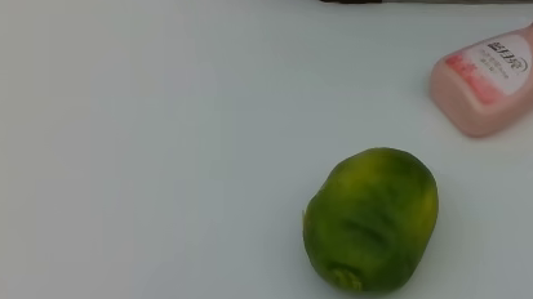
Before I do anything, I need to know how wide the green fruit is. In m, please. About 0.059 m
Compute the depth of the green fruit in camera coordinates. In m, please. About 0.357 m
